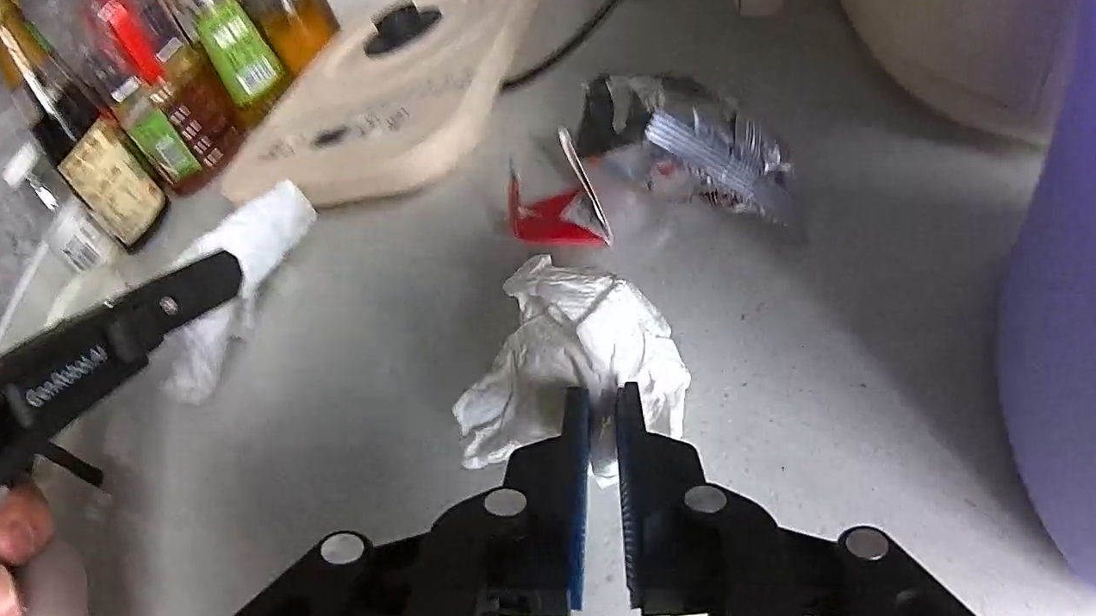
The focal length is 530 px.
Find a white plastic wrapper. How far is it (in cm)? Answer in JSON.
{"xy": [588, 331], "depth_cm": 11.8}
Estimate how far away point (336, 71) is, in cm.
30.3
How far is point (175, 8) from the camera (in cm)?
26.8
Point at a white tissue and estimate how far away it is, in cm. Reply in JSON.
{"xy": [268, 226], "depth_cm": 16.6}
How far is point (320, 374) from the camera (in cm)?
18.7
